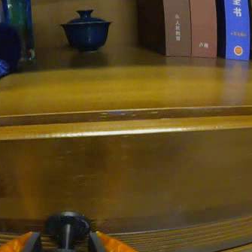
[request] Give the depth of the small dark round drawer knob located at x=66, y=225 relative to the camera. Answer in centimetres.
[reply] 12.4 centimetres from the camera.
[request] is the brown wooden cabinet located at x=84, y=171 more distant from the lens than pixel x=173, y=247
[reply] Nope.
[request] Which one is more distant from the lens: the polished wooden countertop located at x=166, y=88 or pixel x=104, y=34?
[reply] Pixel x=104, y=34 sits farther back.
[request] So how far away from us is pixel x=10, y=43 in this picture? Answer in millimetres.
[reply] It's roughly 229 millimetres from the lens.
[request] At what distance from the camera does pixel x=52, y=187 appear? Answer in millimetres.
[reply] I'd estimate 118 millimetres.
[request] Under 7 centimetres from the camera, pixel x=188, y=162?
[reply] Nope.
